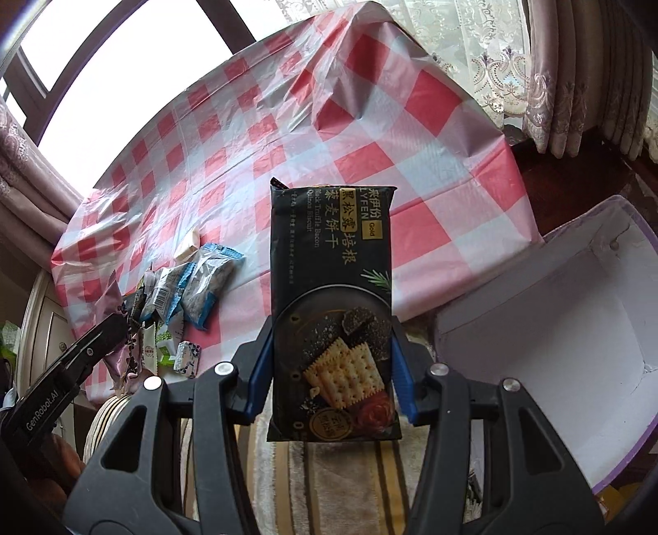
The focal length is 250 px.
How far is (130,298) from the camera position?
10.23 inches

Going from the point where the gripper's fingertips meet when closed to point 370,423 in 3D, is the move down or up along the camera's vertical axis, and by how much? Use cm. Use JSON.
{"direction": "down", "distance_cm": 3.5}

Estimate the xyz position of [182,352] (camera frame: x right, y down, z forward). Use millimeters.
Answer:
(-145, 94, 202)

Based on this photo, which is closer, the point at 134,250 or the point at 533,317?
the point at 533,317

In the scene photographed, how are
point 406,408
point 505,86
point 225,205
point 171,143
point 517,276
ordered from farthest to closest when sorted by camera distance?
1. point 505,86
2. point 171,143
3. point 225,205
4. point 517,276
5. point 406,408

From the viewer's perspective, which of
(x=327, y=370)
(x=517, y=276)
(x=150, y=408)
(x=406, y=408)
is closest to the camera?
(x=150, y=408)

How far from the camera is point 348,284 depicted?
0.102 meters

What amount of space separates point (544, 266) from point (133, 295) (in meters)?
0.514

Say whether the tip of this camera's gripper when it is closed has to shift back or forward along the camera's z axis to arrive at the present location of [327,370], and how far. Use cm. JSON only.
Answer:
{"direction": "back", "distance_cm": 3.5}

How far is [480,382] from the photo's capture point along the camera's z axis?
0.230 ft

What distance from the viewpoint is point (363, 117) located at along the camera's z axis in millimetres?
294

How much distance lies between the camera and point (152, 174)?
0.491 meters

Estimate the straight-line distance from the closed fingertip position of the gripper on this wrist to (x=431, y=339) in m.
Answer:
0.094

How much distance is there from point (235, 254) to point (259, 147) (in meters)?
0.218

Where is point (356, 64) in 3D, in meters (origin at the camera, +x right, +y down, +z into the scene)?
(0.030, -0.243, 0.255)

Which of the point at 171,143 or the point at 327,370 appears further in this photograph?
the point at 171,143

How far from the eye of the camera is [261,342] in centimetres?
9.5

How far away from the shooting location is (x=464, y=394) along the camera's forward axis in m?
0.062

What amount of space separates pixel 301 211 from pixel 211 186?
0.360 m

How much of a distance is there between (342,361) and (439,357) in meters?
0.112

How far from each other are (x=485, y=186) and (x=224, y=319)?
27.6 cm

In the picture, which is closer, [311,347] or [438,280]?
[311,347]

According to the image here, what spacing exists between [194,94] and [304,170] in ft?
1.433

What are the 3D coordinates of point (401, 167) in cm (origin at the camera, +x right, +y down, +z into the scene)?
(7.0, -9.1, 24.3)

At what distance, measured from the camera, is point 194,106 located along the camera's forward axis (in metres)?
0.456

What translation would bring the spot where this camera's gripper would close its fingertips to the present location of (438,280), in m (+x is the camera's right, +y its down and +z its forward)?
(0.075, -0.019, 0.043)

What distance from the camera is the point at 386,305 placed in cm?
10.2
